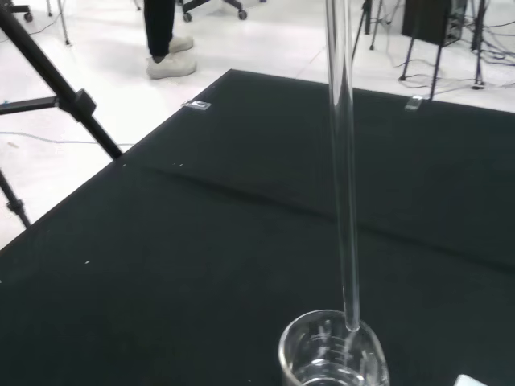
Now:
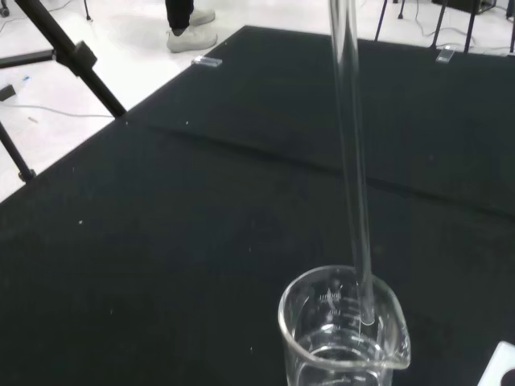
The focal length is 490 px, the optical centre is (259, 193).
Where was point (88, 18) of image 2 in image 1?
[67, 43]
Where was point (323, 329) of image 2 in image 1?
[314, 362]
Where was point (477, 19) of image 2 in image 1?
[444, 51]
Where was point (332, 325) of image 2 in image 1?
[322, 359]
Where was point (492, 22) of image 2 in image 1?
[457, 54]
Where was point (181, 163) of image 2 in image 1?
[178, 205]
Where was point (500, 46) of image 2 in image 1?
[465, 77]
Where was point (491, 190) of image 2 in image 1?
[455, 232]
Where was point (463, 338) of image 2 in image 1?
[432, 368]
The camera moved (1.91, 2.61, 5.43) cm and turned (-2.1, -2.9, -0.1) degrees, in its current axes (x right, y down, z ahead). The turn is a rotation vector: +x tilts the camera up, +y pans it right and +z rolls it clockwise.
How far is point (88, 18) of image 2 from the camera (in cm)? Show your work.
In image 1: (67, 43)
Lens distortion: small
Corrected for the turn = (67, 43) rotated by (2.1, 2.9, 0.1) degrees = (93, 26)
Shift in y = 26 - 18 = 8 px, too small to triangulate
Depth by eye: about 293.3 cm
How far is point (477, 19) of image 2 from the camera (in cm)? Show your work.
In image 1: (444, 51)
Lens distortion: small
Corrected for the turn = (444, 51) rotated by (2.1, 2.9, 0.1) degrees = (476, 28)
Shift in y = 28 - 19 = 9 px, too small to triangulate
Depth by eye: about 247.9 cm
